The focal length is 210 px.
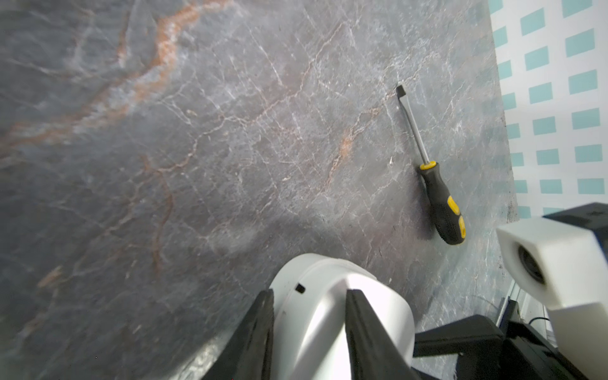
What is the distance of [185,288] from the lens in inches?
3.66

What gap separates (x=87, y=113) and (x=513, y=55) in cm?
62.8

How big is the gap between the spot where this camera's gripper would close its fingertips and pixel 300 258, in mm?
30

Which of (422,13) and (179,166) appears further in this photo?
(422,13)

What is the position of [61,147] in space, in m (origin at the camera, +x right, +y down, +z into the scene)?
(-0.085, -0.012, 0.074)

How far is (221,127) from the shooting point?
10.4 cm

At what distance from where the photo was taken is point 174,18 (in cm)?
9.5

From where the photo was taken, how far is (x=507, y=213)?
1.261ft

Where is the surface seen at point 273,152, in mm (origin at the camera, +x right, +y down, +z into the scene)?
(-18, -17, 120)

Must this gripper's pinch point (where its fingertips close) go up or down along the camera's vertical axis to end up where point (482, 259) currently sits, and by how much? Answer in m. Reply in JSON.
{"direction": "down", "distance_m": 0.050}

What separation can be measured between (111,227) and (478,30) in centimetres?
49.2

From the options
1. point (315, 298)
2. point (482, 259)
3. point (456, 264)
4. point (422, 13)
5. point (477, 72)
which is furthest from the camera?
point (477, 72)

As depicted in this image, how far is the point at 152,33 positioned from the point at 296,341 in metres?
0.134

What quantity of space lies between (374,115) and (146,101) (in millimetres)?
151

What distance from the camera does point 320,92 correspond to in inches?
5.59

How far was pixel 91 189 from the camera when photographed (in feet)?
0.254

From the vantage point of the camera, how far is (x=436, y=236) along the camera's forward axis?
0.740ft

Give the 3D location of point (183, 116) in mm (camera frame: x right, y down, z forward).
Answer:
(-55, -29, 95)

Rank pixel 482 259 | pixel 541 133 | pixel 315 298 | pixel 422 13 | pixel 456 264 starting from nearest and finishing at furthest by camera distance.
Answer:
1. pixel 315 298
2. pixel 422 13
3. pixel 456 264
4. pixel 482 259
5. pixel 541 133

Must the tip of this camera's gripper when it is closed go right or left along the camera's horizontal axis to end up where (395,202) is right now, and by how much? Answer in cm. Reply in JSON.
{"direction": "right", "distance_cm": 7.7}

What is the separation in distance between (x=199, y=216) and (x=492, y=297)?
0.424 metres

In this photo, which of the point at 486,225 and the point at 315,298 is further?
the point at 486,225

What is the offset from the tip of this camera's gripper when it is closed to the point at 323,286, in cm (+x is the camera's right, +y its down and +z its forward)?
(0.8, -0.8, 0.0)

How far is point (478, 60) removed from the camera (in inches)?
12.87

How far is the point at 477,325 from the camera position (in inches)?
5.59

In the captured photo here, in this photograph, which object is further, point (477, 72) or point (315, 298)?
point (477, 72)
